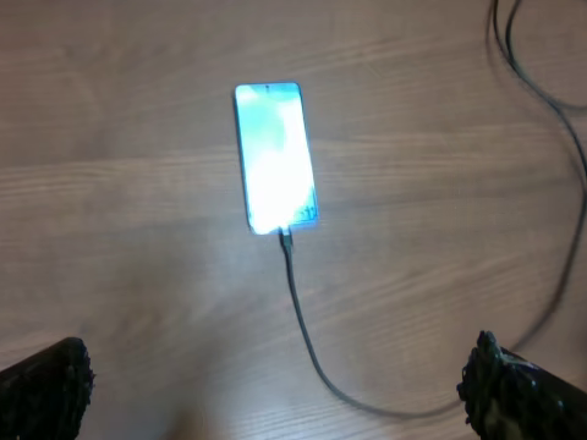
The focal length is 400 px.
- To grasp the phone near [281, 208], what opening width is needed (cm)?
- 7.6 cm
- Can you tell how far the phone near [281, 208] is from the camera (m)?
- 0.430 m
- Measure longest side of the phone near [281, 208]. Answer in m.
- 0.162 m
